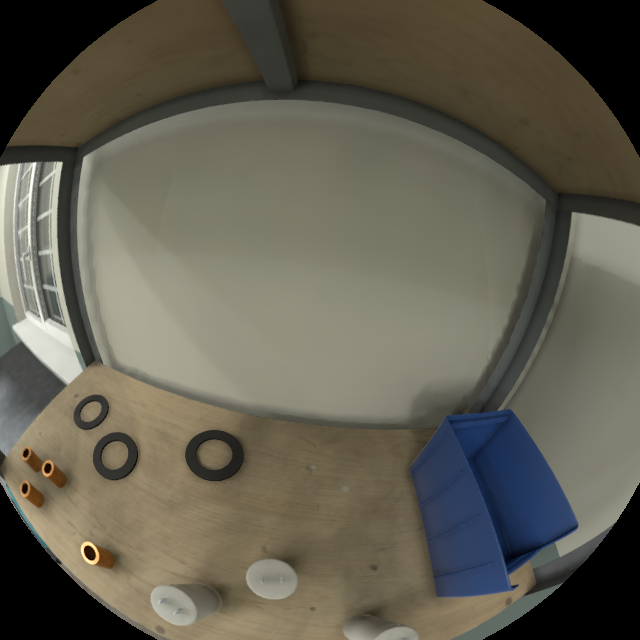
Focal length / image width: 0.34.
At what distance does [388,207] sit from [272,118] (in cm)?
19.2

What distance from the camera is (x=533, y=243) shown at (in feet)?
0.745

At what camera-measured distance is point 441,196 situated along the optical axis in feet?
0.722

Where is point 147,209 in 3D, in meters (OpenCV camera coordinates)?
(-0.267, -0.171, 0.228)

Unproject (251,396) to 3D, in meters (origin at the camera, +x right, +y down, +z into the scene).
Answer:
(-0.124, 0.139, 0.362)

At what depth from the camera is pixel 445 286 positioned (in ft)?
0.888

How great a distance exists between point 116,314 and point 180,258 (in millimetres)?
230

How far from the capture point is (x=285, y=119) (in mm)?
186

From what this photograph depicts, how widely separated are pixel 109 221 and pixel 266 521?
1.737 ft

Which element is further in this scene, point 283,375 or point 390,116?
point 283,375

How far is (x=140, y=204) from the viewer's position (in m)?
0.223

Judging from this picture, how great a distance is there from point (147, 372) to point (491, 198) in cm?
71.0

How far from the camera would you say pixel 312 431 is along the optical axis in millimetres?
325

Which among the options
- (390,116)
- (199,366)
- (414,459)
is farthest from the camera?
(199,366)

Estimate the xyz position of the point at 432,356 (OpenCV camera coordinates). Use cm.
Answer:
(18.5, 6.0, 31.9)

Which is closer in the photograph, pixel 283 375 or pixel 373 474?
pixel 373 474

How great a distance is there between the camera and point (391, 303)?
284mm

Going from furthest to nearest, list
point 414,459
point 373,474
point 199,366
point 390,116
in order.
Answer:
point 199,366
point 414,459
point 373,474
point 390,116

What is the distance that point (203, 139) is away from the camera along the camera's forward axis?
19.1cm

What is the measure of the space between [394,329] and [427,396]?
6.73 inches

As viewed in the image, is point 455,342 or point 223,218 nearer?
point 223,218

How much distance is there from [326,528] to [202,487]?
167 millimetres

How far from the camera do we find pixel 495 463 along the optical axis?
21.3 cm
